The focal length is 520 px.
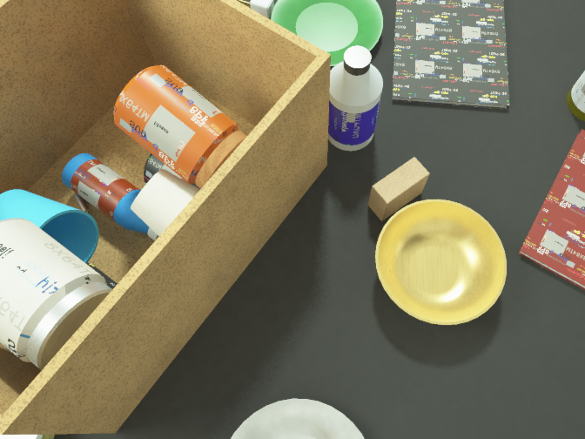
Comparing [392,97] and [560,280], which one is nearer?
[560,280]

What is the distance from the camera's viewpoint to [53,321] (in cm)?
41.6

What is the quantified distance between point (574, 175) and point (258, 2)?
1.625 feet

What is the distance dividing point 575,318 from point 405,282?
0.20m

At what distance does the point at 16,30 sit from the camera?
21.64 inches

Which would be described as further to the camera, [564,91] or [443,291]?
[564,91]

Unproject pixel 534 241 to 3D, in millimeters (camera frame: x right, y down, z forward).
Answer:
(298, 27, 627)

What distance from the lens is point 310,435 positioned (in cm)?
56.4

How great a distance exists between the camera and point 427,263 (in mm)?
629

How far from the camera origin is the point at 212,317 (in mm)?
622

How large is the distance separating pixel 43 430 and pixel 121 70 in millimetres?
461

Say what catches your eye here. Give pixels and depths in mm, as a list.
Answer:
- plate (332, 23): 772 mm
- box (398, 188): 610 mm

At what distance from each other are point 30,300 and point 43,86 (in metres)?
0.30

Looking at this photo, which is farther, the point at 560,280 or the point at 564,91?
the point at 564,91

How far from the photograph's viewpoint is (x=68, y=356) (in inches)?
15.50

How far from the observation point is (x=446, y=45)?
742 mm

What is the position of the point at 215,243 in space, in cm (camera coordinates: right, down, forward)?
(-7.4, 2.3, 51.1)

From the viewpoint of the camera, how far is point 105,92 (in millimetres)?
708
